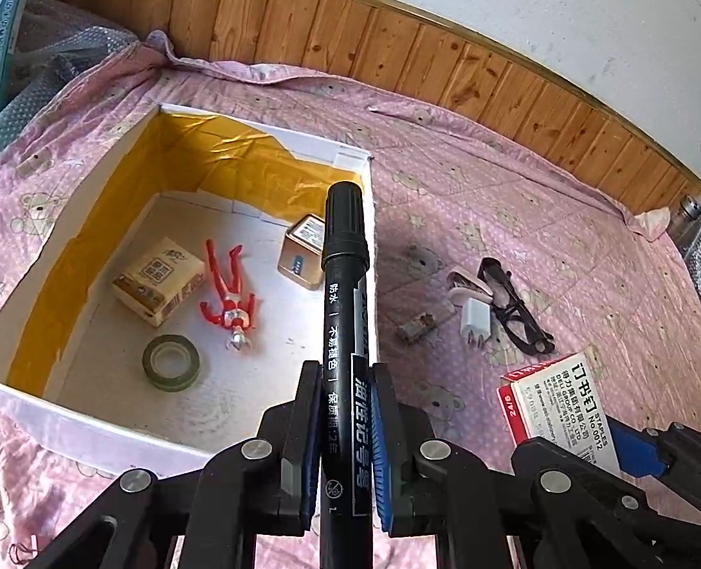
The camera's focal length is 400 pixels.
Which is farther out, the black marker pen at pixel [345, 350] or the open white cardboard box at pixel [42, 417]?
the open white cardboard box
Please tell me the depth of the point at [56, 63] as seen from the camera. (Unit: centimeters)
44.1 cm
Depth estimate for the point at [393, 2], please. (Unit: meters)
0.561 m
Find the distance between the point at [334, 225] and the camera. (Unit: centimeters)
13.4 cm
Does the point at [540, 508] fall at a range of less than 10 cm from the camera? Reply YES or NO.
YES
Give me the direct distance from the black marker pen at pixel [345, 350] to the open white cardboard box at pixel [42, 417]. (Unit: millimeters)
169 mm
